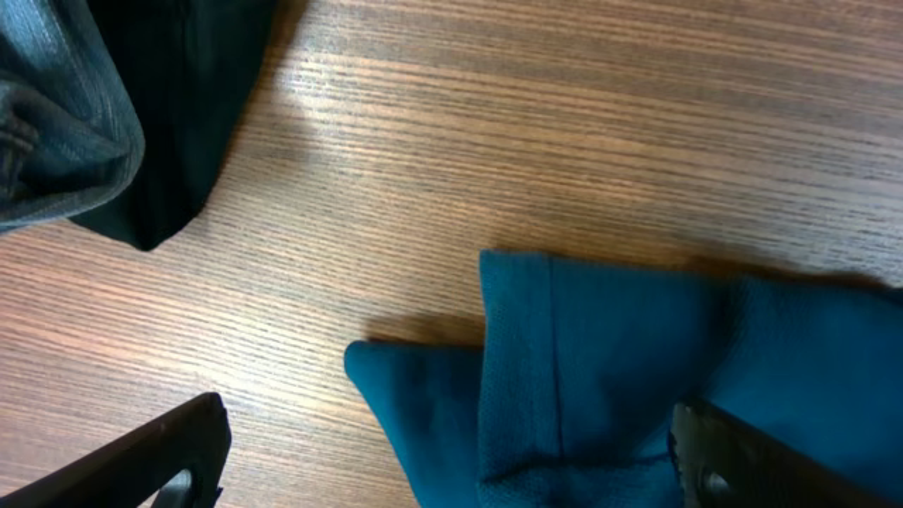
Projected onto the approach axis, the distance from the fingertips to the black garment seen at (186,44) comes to 2.6 inches.
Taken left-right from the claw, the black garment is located 2.8 inches left.
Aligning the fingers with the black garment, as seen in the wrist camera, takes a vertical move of 2.7 inches up.
